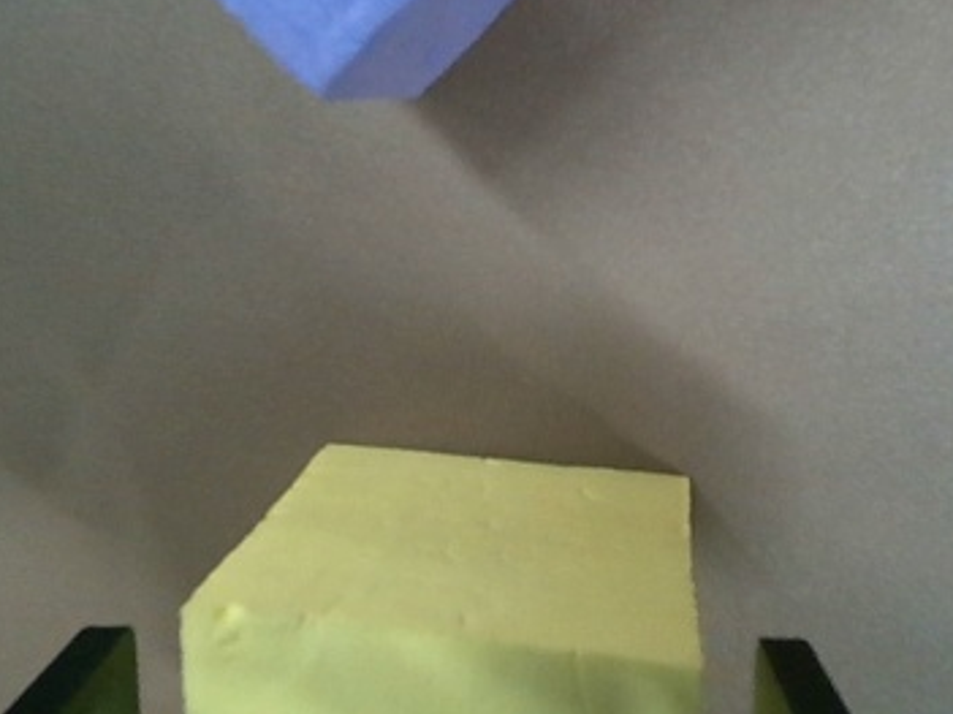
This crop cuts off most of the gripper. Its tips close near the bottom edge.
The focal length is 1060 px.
[request] What's the spacing between the jaw tips and the yellow block at <443, 707>?
[reply] 4.0 cm
